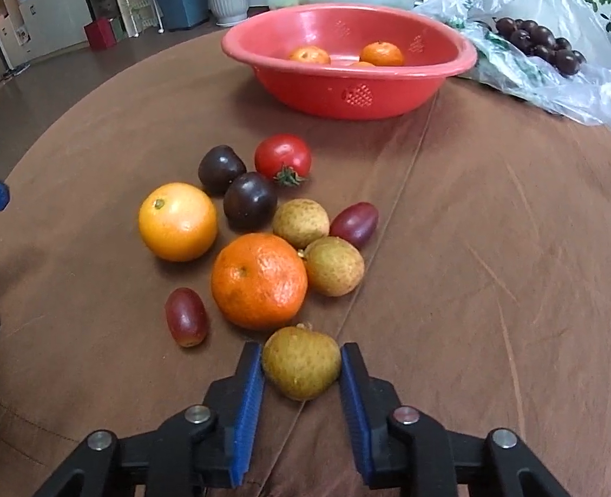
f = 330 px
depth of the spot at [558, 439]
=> 9.4 cm
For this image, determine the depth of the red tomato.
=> 16.9 cm
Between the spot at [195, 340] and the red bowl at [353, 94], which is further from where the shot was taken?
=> the red bowl at [353, 94]
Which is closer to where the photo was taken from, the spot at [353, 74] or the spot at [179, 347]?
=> the spot at [179, 347]
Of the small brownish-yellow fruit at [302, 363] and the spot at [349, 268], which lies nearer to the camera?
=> the small brownish-yellow fruit at [302, 363]
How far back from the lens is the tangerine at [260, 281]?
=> 11.7 cm
